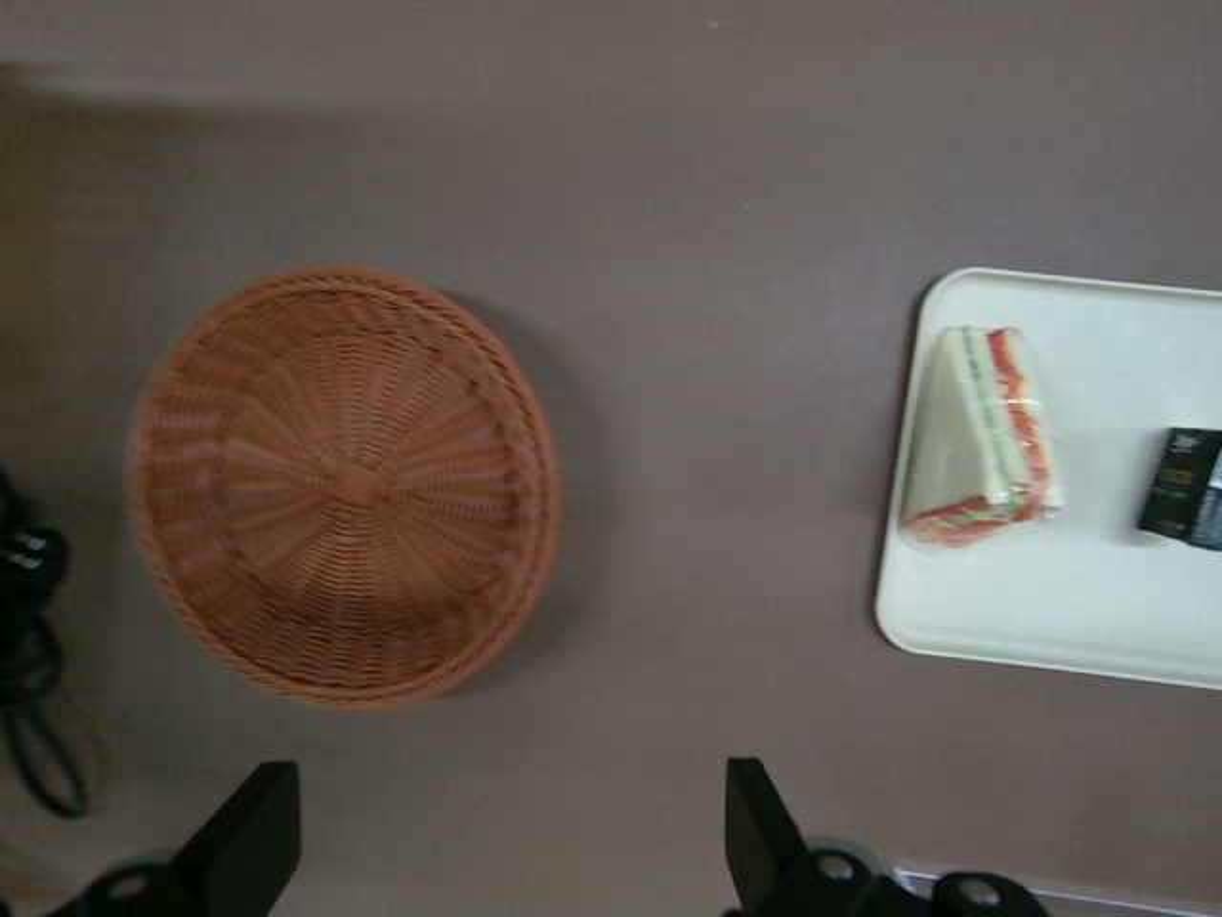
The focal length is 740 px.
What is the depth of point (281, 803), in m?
0.134
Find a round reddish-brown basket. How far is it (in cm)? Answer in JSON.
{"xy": [344, 488], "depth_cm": 52.5}
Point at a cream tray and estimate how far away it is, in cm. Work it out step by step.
Location: (1108, 612)
Opposite edges: (1045, 668), (1084, 280)
Apparent size = √((1084 - 1045)² + (668 - 280)²) = 390 px
Physical size ≈ 26.8 cm
Distance from the camera = focal length × physical size / apparent size = 740 × 26.8 / 390 = 50.9 cm
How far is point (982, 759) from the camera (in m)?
0.531
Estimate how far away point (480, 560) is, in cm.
52.3
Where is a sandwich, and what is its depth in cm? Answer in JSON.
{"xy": [984, 436], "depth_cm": 44.0}
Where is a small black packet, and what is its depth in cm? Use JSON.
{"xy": [1184, 488], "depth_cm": 47.4}
